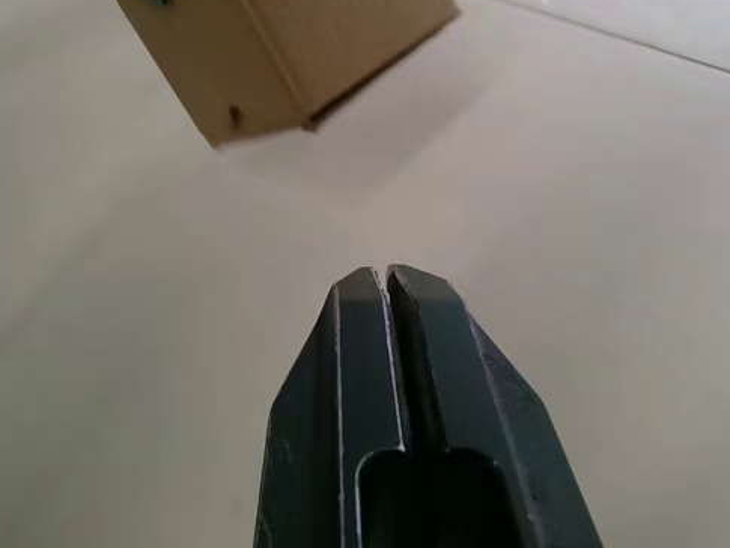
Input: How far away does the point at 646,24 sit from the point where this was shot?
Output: Roughly 27.2 cm from the viewpoint.
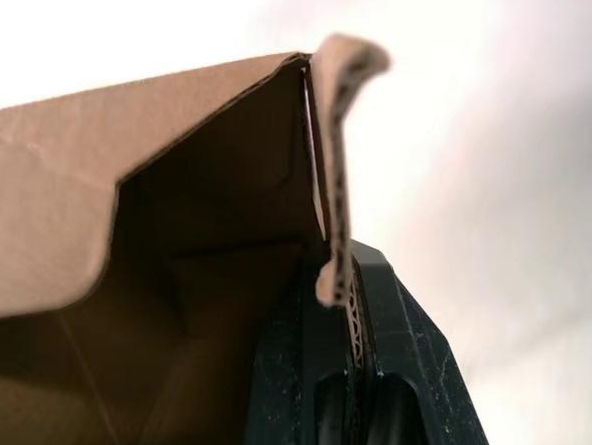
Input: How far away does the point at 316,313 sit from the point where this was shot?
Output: Roughly 6.7 cm from the viewpoint.
